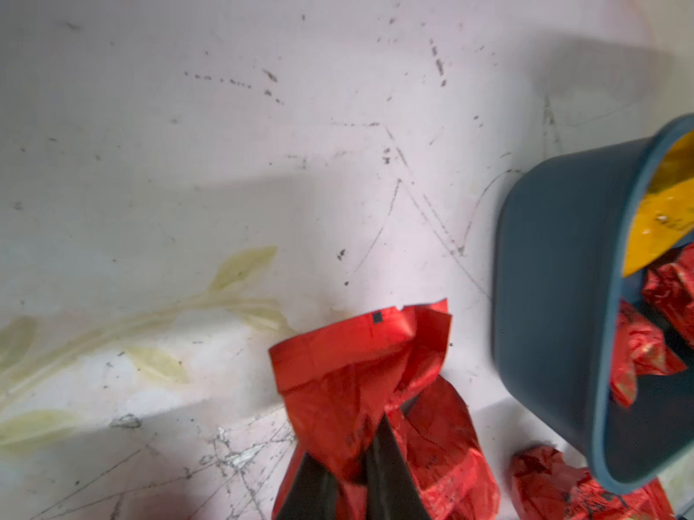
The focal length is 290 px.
Need to know the nearer one: the small red foil packet at (345, 374) or the point at (179, 133).

Comparing the small red foil packet at (345, 374) with the point at (179, 133), the nearer to the camera is the small red foil packet at (345, 374).

Checking: how far is the small red foil packet at (345, 374) from the pale floral-printed tabletop at (165, 134)?

A string stretched from the small red foil packet at (345, 374) to the pale floral-printed tabletop at (165, 134) would measure 9.7 centimetres.

How far off is the pale floral-printed tabletop at (165, 134) from whoever took this picture?

The pale floral-printed tabletop at (165, 134) lies at roughly 10.3 centimetres from the camera.

Estimate, in the real 3D scene, the distance from the point at (48, 143) to the point at (190, 255).

The vector from the point at (48, 143) to the point at (190, 255) has a length of 5.1 centimetres.

Compare the depth of the point at (466, 360) and the point at (662, 227). Which is farther?

Comparing the point at (466, 360) with the point at (662, 227), the object at greater depth is the point at (466, 360).

Estimate how far from the lens the point at (190, 255) is.

Looking through the camera, the point at (190, 255) is about 11.3 centimetres away.

Checking: how far is the point at (218, 57) from my camera right now?

The point at (218, 57) lies at roughly 10.4 centimetres from the camera.

Find the distance between the point at (48, 143) and the camera.

In camera coordinates, the point at (48, 143) has a depth of 9.2 centimetres.

